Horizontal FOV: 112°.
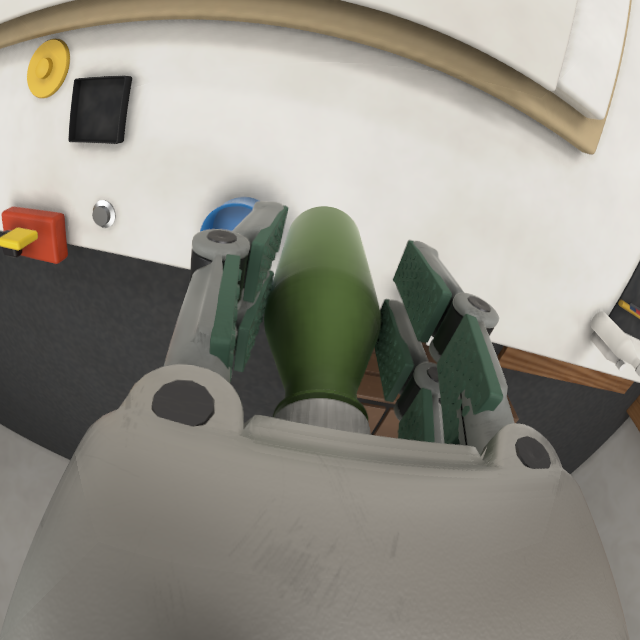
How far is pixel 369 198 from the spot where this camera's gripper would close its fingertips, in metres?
0.420

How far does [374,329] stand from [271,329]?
41mm

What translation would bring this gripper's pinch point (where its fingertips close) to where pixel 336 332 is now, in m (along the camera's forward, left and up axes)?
(-0.017, 0.000, -0.015)

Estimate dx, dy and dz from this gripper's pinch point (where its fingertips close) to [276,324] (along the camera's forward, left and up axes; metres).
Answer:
(-0.005, 0.022, -0.012)

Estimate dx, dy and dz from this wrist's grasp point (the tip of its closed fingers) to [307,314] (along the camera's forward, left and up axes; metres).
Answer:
(-0.012, 0.010, -0.009)

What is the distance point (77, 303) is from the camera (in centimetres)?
155.4

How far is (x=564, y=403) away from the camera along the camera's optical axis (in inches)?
76.03

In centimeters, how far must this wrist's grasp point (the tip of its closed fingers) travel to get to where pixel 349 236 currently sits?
5.9

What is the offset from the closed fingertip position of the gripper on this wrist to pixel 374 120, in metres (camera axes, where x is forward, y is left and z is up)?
(0.299, -0.077, 0.290)

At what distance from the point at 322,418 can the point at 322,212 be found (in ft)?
0.495

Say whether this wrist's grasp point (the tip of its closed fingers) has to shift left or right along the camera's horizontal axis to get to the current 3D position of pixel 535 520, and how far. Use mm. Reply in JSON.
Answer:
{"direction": "right", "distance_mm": 24}

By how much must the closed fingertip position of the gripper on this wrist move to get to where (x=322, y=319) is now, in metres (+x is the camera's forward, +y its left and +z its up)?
(-0.014, 0.005, -0.010)

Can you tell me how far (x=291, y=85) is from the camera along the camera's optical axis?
400mm

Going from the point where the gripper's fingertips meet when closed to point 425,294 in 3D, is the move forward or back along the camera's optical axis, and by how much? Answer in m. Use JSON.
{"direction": "back", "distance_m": 0.022}

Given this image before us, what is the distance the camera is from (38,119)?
386 mm

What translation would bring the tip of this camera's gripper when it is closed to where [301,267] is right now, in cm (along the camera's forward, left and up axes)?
(0.6, 1.3, 1.1)

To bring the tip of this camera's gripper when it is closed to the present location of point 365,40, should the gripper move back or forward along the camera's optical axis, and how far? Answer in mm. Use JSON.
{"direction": "forward", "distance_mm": 205}

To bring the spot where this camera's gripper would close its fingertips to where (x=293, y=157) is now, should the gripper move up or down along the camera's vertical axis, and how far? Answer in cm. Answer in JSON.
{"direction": "up", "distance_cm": 24.1}

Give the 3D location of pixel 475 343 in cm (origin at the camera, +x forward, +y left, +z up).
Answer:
(7.4, -3.8, -0.6)

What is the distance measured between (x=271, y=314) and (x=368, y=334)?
39 mm
